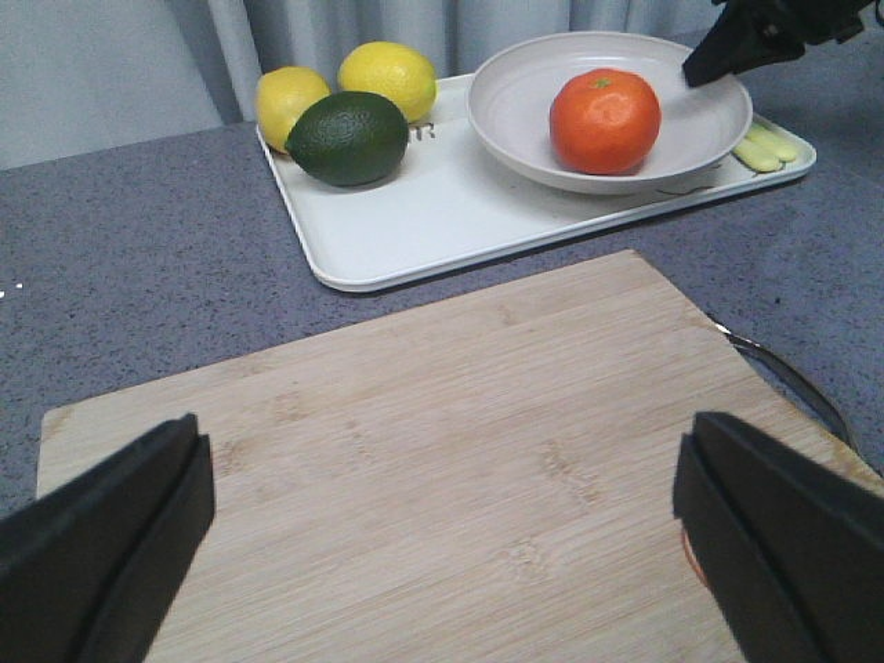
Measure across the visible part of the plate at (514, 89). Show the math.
Actual size ≈ 19.5 cm
Edges: (467, 113), (752, 113)
Size in pixels = 752 - 467 = 285 px
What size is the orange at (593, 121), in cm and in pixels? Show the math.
Actual size ≈ 7.1 cm
Edges: (550, 121), (660, 121)
Size in pixels = 660 - 550 = 110 px
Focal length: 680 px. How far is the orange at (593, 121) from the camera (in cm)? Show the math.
Distance = focal length · actual size / size in pixels = 680 · 7.1 / 110 = 43.9 cm
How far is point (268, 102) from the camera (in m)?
0.511
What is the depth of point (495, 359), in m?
0.342
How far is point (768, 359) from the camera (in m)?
0.349
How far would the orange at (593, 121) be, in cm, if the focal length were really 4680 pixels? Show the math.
Distance = focal length · actual size / size in pixels = 4680 · 7.1 / 110 = 302.1 cm
